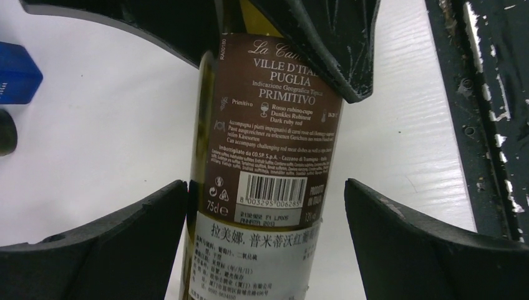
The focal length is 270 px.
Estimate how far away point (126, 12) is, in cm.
12.5
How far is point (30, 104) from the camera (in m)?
0.38
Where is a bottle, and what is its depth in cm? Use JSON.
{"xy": [269, 110], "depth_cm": 10.4}
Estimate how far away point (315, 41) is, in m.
0.09
